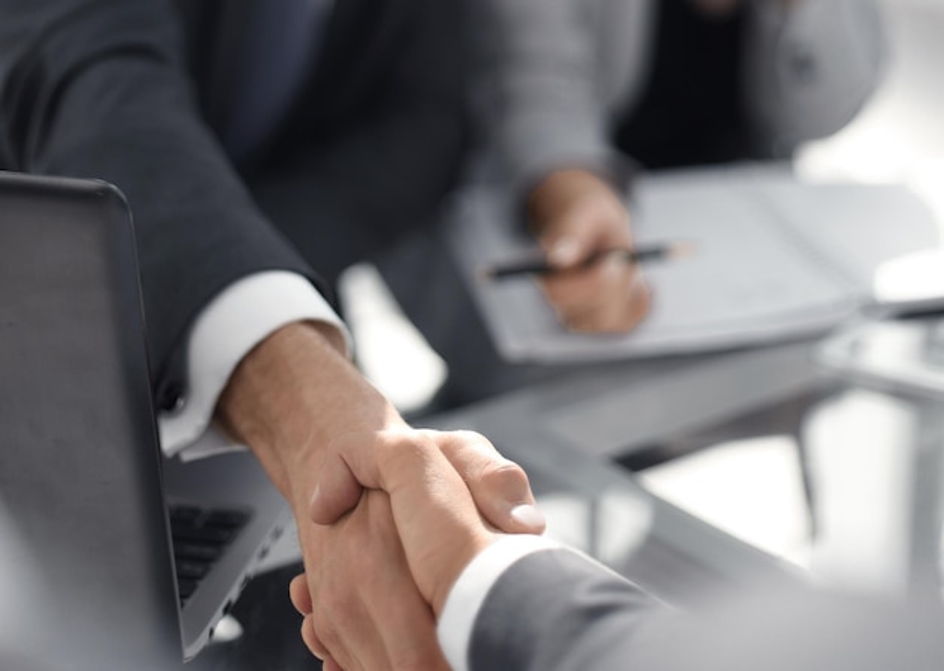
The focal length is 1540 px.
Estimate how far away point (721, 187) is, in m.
1.415
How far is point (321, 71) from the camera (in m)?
1.288
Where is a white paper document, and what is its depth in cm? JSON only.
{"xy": [729, 267], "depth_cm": 123.2}
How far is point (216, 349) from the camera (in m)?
0.828
